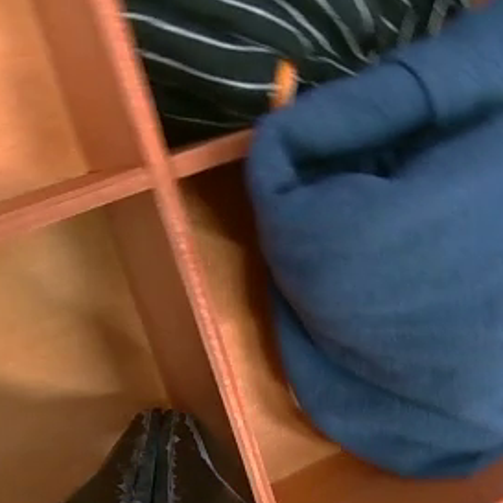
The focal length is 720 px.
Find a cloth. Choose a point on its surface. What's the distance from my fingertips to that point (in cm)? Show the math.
Where the fingertips would meet: at (165, 419), depth ≈ 14.8 cm
Cloth: at (404, 183), depth ≈ 11.5 cm
Forward = object depth − fingertip depth = 11.5 − 14.8 = -3.3 cm
Right of the fingertips ≈ 4.0 cm
Down from the fingertips ≈ -4.3 cm
Distance = √(forward² + right² + down²) = √((-3.3)² + 4.0² + (-4.3)²) = 6.7 cm
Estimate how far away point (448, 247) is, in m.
0.118
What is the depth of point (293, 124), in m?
0.116
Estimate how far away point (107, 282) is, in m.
0.142
